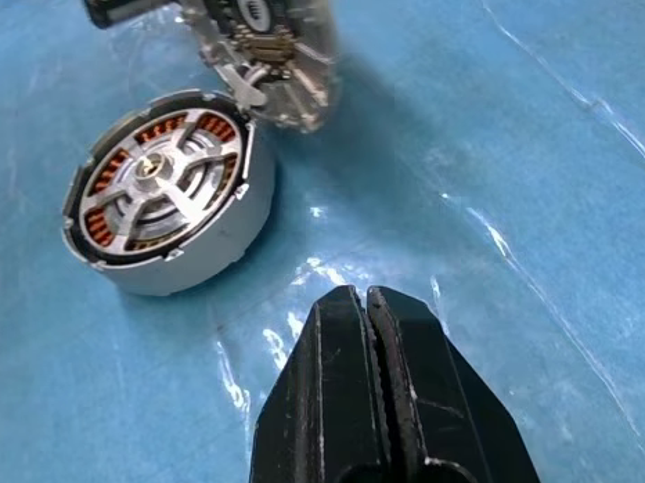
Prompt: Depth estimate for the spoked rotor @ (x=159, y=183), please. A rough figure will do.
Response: Maybe 9 in.

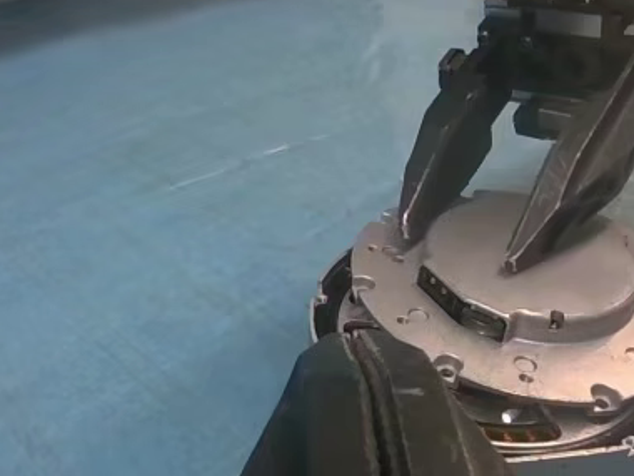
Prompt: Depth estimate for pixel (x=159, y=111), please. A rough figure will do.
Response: Maybe 15 in.

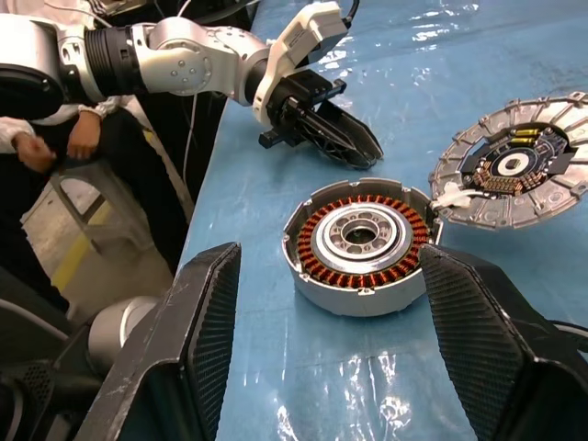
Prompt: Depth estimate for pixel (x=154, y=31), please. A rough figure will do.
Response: Maybe 12 in.

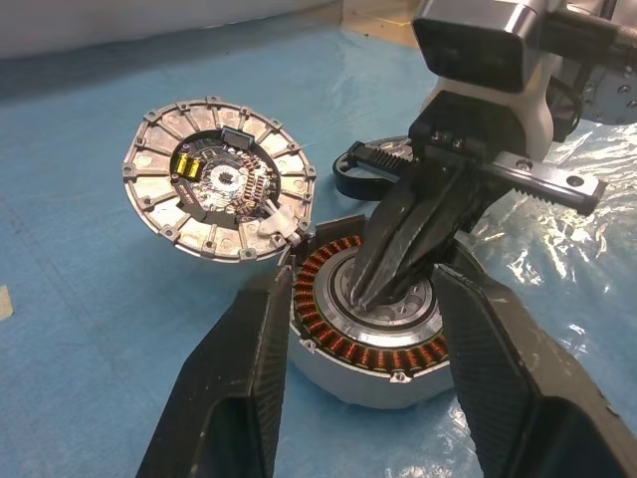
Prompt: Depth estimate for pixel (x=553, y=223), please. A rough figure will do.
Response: Maybe 10 in.

